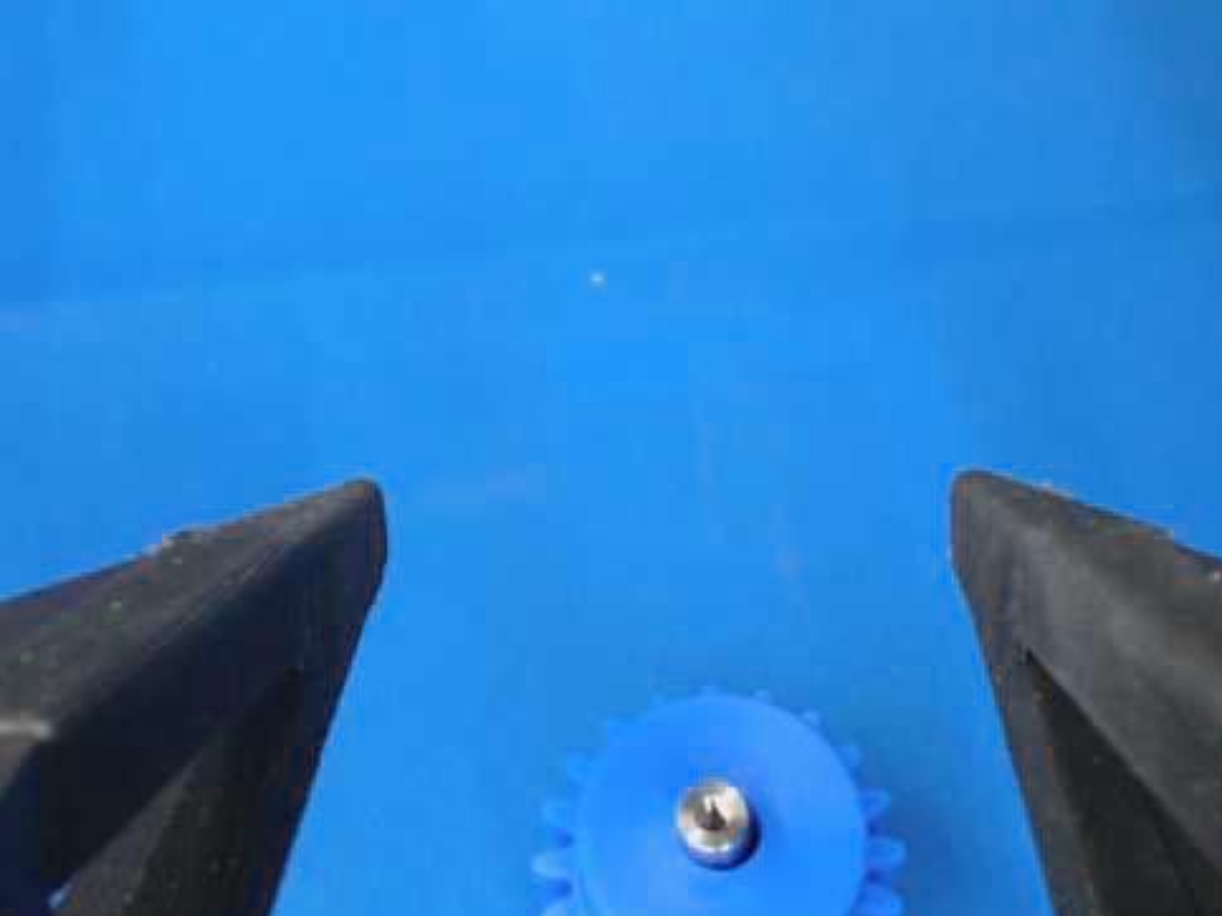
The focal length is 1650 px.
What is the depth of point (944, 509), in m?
0.354
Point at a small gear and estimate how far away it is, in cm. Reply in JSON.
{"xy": [714, 881], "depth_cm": 26.7}
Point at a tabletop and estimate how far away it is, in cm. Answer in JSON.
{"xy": [638, 142], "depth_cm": 41.4}
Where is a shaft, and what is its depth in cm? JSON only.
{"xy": [714, 821], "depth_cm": 27.0}
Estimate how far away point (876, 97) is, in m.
0.423
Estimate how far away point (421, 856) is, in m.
0.312
